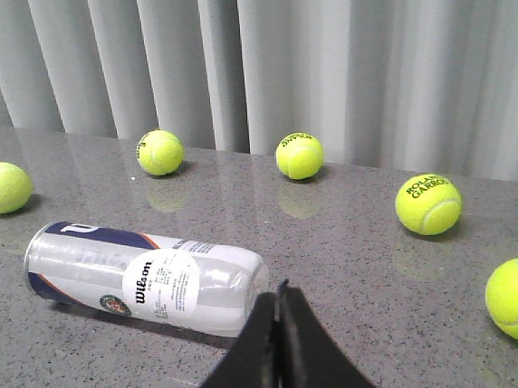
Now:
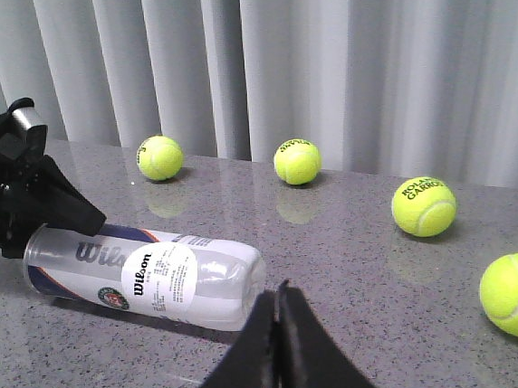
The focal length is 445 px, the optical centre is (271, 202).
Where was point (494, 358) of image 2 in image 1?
[499, 364]
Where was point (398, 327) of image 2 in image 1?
[403, 332]
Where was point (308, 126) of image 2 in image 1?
[309, 120]
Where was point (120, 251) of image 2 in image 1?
[121, 259]
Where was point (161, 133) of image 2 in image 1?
[158, 124]
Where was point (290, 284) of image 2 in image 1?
[291, 284]
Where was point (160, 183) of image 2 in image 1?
[161, 178]
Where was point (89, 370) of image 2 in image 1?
[92, 377]
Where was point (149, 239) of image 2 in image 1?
[150, 245]
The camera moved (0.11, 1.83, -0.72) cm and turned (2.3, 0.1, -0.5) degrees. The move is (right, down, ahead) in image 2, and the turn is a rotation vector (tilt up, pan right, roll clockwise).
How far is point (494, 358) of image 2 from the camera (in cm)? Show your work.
Same point in image 1: (499, 364)
Lens distortion: small
Corrected for the turn = (499, 364) rotated by (-2.3, -0.1, 0.5) degrees = (500, 386)
Disparity in y = 386 − 358 = 28 px
Pixels from centre = 386 − 202 = 184 px
Depth = (focal length × move down − pixels from centre × move ahead) ÷ disparity = (445 × 1.83 − 184 × (-0.72)) ÷ 28 = (814.35 − (-132.48)) ÷ 28 = 946.83 ÷ 28 = 33.8 cm
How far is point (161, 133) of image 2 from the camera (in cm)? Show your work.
Same point in image 1: (158, 124)
Lens distortion: small
Corrected for the turn = (158, 124) rotated by (-2.3, -0.1, 0.5) degrees = (158, 141)
Disparity in y = 141 − 133 = 8 px, too small to triangulate
Depth ≈ 83.7 cm
